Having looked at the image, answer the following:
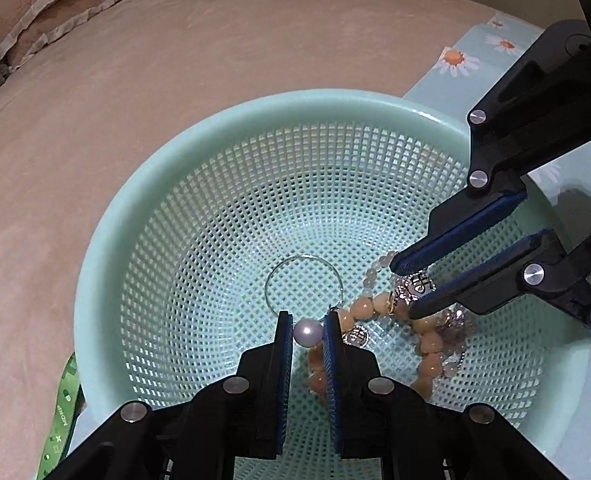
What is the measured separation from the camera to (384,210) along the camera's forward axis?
0.666ft

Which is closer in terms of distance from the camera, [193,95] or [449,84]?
[449,84]

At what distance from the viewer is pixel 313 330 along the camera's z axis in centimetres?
12.9

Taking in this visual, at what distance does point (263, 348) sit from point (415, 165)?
13.1 cm

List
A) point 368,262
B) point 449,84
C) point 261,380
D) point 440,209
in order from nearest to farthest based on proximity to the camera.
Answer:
point 261,380, point 440,209, point 368,262, point 449,84

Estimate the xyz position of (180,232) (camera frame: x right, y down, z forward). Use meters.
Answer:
(-0.059, -0.004, 0.163)

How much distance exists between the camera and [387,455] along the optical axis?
61mm

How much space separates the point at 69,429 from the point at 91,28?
3.075ft

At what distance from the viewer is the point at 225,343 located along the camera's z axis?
17.2 cm

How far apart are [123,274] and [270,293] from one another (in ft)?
0.282

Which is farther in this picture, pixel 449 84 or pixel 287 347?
pixel 449 84

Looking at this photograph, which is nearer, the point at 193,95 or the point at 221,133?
the point at 221,133

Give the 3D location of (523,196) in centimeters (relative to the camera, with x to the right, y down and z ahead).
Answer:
(8.2, -1.6, 9.8)

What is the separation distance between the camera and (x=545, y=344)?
0.107 metres

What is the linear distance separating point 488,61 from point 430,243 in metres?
0.323

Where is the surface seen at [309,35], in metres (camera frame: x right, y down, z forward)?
(0.016, -0.262, 0.366)

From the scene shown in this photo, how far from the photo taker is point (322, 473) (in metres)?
0.124

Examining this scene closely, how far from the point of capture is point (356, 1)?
0.448m

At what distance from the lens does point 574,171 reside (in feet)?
0.701

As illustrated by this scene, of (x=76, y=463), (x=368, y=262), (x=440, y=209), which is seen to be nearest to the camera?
(x=76, y=463)

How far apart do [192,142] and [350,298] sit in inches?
4.64

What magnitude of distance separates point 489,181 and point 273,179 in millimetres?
122

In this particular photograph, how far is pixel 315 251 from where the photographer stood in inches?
7.87
